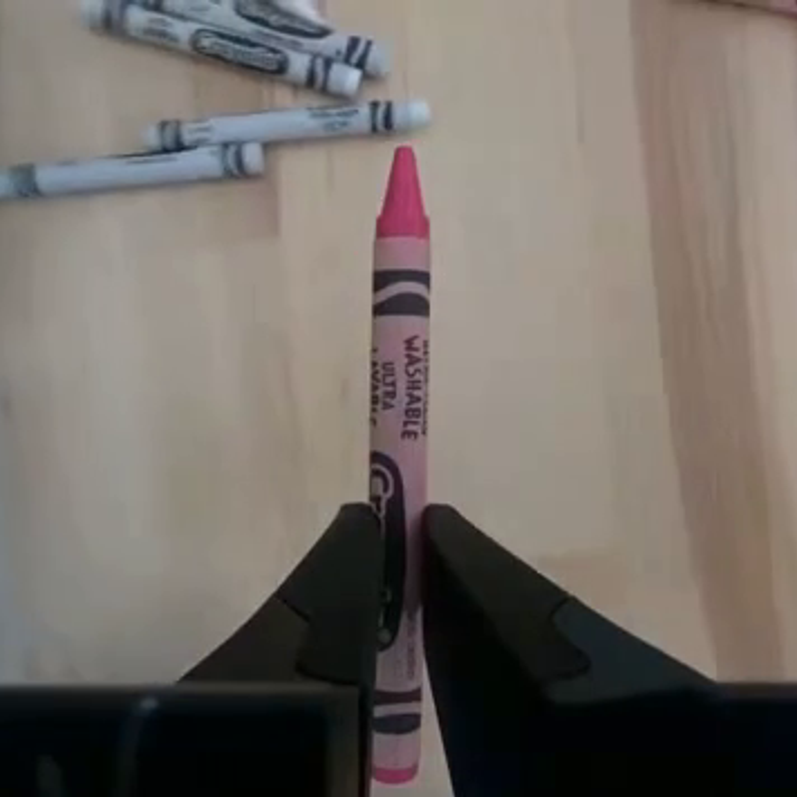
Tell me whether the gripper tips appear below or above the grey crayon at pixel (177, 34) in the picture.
The gripper tips appear below the grey crayon at pixel (177, 34) in the picture.
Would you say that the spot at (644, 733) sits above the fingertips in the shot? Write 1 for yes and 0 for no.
0.
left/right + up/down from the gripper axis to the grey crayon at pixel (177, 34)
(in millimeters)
You'd move 56mm left and 83mm up.
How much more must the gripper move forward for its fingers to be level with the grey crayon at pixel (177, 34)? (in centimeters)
Around 13.2cm to go.
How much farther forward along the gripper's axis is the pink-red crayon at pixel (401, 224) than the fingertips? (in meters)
0.008m from the fingertips.
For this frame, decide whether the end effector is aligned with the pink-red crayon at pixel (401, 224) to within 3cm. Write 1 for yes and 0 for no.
0
